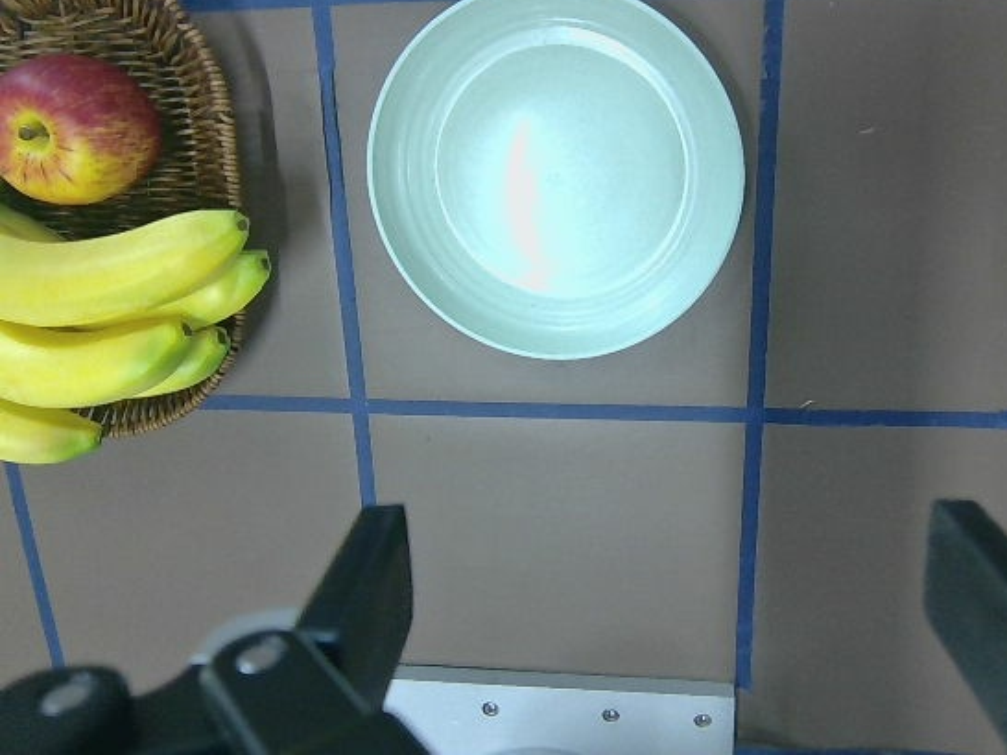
| width (the plate) | 198 millimeters. |
| the plate observed depth | 468 millimeters. |
